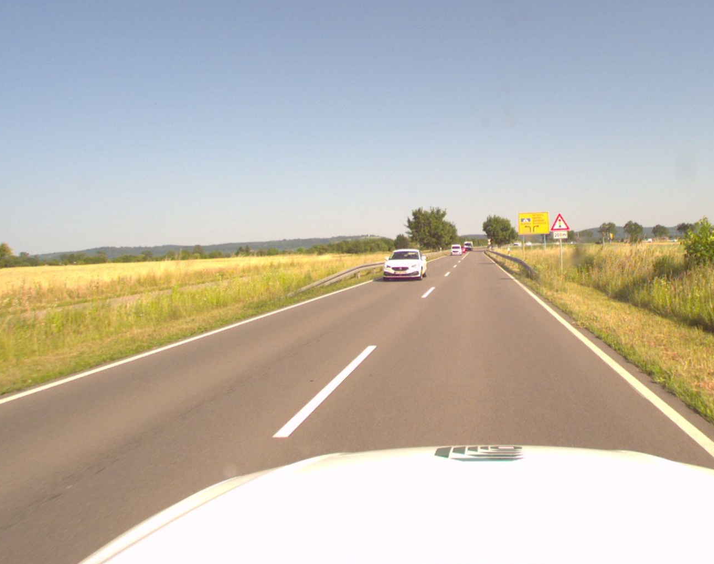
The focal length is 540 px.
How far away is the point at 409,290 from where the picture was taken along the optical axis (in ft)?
63.5

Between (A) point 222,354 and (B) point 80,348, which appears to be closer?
(A) point 222,354

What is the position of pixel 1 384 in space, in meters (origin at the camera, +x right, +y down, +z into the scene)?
(-4.01, 1.15, 7.44)

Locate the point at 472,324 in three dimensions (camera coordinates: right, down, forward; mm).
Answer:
(2299, 825, 10318)

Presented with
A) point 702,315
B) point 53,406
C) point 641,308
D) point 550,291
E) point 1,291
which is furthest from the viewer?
point 1,291

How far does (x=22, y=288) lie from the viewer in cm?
2170

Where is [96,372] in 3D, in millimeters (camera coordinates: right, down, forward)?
(-3246, 1129, 7990)

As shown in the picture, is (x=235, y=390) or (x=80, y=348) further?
(x=80, y=348)

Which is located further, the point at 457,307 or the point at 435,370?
the point at 457,307

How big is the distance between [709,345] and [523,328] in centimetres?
318

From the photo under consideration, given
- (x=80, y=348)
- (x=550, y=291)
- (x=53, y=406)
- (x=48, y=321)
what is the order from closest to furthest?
(x=53, y=406), (x=80, y=348), (x=48, y=321), (x=550, y=291)

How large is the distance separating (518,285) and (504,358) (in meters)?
13.4

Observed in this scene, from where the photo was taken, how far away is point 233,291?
64.1ft

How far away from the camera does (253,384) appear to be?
6635 mm

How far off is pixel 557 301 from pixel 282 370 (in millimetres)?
8611

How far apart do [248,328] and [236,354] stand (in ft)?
8.60

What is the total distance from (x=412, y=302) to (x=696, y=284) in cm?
726

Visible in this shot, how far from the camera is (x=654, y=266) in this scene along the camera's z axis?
13837 mm

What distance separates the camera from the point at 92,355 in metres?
9.06

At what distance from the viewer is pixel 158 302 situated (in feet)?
52.8

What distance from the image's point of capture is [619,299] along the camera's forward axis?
46.2 ft

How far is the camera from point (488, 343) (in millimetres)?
8215

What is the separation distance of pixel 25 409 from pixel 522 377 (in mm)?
5095
